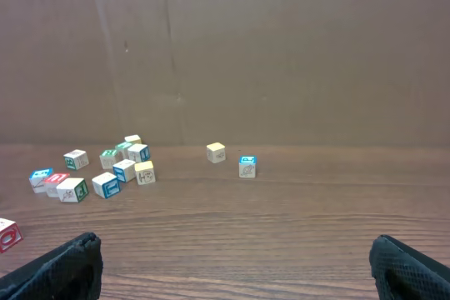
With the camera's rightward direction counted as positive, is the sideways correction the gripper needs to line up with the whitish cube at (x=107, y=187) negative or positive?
Negative
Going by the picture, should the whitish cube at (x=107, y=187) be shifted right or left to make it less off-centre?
Right
